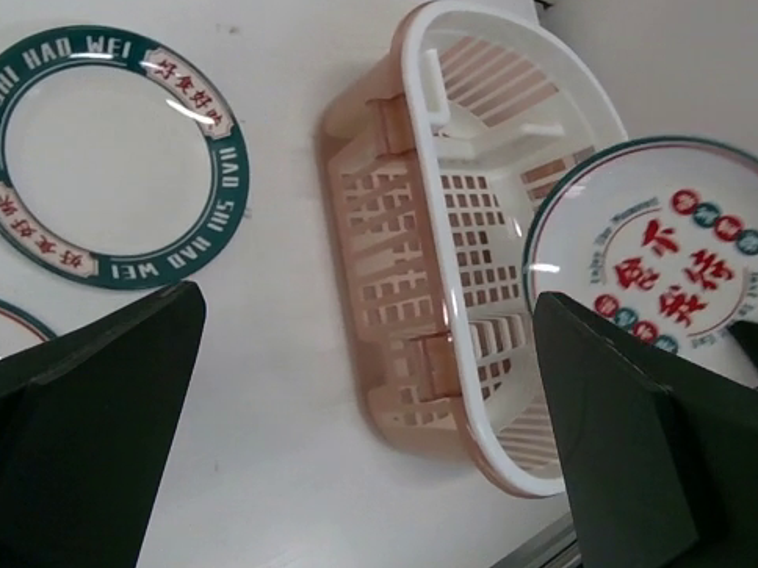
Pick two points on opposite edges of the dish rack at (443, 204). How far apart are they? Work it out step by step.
True size ≈ 38.5 cm
Edge pixels: (416, 452), (495, 11)
Apparent size = √((495 - 416)² + (452 - 11)²) = 448 px
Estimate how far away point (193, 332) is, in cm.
14.6
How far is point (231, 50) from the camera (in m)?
0.55
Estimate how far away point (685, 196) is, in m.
0.44
